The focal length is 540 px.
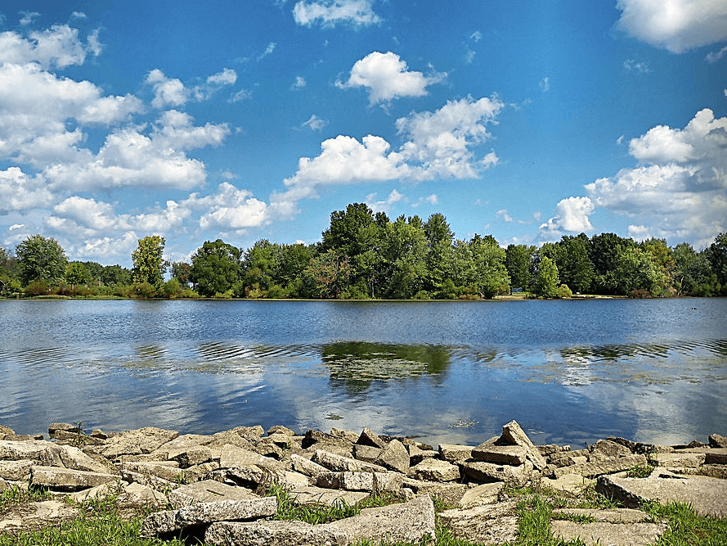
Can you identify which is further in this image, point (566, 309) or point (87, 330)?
point (566, 309)

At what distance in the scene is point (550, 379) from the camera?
19.6 metres

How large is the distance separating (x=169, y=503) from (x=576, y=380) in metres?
16.7

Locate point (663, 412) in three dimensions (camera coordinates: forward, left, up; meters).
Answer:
(14.67, -8.16, -3.81)

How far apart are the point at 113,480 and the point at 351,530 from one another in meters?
3.79

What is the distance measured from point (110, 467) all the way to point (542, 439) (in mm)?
9006

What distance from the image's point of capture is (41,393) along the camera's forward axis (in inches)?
686

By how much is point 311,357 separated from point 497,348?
10.0 metres

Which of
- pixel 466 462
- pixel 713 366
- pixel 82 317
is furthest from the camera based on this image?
pixel 82 317

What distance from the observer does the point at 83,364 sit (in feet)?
76.4

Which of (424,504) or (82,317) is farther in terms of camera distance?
(82,317)

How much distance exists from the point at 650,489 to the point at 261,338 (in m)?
29.3

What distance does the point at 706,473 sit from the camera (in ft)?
24.9

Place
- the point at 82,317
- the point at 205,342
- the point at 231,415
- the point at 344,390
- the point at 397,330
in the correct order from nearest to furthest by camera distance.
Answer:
1. the point at 231,415
2. the point at 344,390
3. the point at 205,342
4. the point at 397,330
5. the point at 82,317

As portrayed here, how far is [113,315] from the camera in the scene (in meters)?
54.9

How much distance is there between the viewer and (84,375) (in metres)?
20.7

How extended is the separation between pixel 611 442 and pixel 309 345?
857 inches

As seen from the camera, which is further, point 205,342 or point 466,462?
point 205,342

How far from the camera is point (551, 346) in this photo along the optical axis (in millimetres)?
29364

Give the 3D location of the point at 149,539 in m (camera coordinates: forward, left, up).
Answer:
(5.34, 2.12, -2.63)

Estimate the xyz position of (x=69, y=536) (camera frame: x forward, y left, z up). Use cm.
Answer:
(537, 292, -262)

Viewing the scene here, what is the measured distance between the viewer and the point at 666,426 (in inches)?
529

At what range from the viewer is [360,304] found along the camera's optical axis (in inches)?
2999
